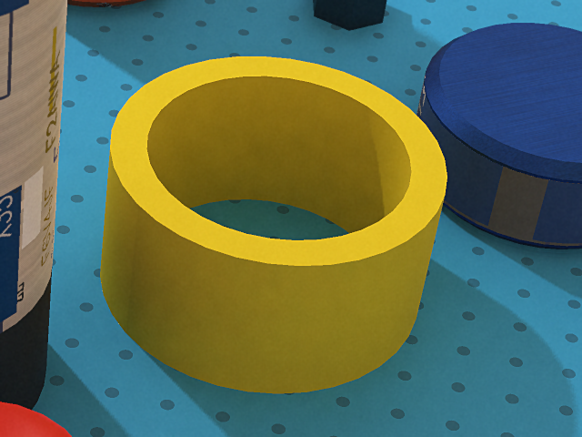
Compared with the point at <86, 136>, is the point at <167, 376> farther from the camera? (Y/N)
N
Are the camera and the point at <65, 238> separated by more than 100 cm? (Y/N)
N
So how far away from us is the point at <329, 197> in this picture? Give it in centimetres.
About 56.1 cm from the camera.
what is distance of the point at <435, 208> to the camera
Give it in centimetres.
Around 50.0 cm.
Find the distance between the point at <228, 117> and the camera. Give it in centimetres.
54.5 cm from the camera.
